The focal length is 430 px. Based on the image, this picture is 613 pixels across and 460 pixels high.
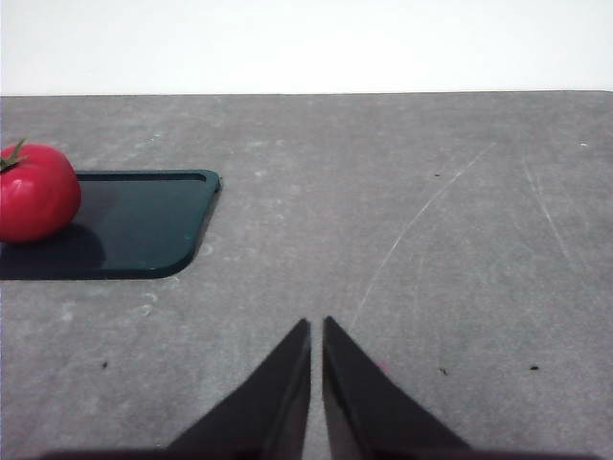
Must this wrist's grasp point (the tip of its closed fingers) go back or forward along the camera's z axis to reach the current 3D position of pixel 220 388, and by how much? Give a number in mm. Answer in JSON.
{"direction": "forward", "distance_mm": 116}

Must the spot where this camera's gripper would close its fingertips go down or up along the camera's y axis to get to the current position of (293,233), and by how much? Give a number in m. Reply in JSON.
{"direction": "up", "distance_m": 0.026}

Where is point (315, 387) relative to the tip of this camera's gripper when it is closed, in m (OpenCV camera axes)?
(0.000, 0.058, 0.116)

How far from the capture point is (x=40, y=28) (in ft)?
2.076

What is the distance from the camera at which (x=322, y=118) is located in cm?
59.4

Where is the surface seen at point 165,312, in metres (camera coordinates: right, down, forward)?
(-0.099, 0.056, 0.287)

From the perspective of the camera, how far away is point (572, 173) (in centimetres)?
45.1

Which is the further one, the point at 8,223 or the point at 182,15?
the point at 182,15

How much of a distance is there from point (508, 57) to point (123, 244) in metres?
0.611

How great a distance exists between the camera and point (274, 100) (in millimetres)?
664

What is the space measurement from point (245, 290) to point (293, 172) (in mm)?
187

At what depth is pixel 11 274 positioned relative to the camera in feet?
1.031

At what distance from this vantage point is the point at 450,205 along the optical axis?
1.312ft

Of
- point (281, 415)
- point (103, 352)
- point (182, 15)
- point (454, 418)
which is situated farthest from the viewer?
point (182, 15)

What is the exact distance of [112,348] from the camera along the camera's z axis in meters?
0.263

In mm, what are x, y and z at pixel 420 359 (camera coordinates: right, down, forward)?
(63, 77, 254)

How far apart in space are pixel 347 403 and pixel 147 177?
0.410 m

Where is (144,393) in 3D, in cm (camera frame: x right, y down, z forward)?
(-9.3, 9.0, 23.7)

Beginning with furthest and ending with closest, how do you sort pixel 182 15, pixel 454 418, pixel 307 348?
pixel 182 15, pixel 454 418, pixel 307 348

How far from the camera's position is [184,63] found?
26.02 inches

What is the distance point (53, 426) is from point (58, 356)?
0.159 ft

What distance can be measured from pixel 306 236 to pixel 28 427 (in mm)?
220

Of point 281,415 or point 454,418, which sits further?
point 454,418

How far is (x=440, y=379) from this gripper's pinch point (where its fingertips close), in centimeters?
14.9

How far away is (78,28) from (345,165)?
46.9cm

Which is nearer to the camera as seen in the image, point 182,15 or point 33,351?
point 33,351

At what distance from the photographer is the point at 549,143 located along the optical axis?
52.0 centimetres
